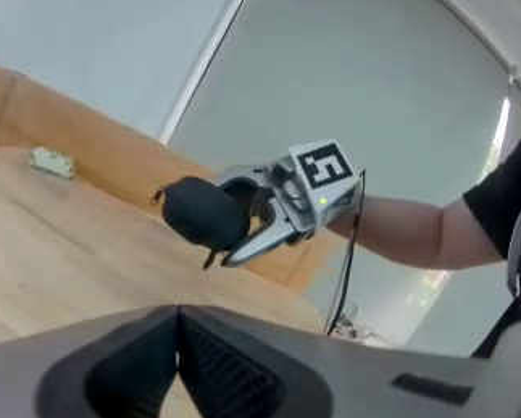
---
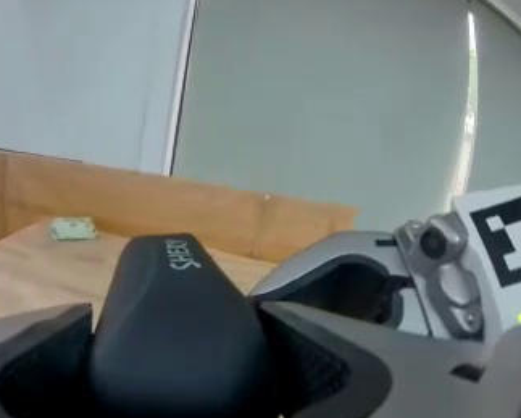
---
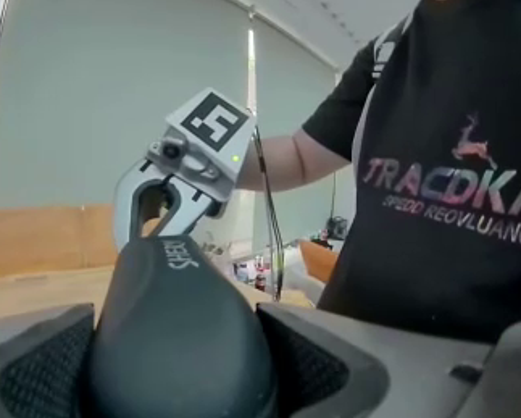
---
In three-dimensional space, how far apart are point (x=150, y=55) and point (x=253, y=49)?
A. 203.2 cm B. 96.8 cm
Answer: B
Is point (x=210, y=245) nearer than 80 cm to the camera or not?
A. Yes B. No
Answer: B
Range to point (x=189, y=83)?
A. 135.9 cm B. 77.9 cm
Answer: A
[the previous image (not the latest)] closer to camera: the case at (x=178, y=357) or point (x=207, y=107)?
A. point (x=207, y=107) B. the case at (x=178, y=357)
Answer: B
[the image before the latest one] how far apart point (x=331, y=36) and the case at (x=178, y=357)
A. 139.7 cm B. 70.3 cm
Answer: A
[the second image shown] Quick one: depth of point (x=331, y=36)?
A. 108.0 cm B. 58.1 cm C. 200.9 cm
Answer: A
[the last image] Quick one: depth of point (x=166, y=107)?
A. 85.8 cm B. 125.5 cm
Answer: B
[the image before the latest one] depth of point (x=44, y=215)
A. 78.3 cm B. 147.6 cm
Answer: A
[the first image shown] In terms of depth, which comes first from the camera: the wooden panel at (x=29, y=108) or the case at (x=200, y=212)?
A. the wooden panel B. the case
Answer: B
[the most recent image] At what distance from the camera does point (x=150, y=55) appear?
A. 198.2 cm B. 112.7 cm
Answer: B
